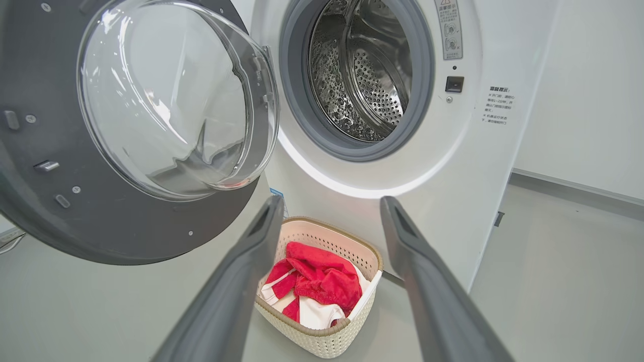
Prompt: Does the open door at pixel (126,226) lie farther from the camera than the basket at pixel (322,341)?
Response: No

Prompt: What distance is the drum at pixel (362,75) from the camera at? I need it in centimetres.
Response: 77.3cm

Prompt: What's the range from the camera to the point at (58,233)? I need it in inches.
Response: 9.0in

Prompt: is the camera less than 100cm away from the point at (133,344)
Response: Yes

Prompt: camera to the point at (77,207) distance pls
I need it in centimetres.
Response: 23.5cm

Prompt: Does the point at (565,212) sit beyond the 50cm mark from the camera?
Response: Yes

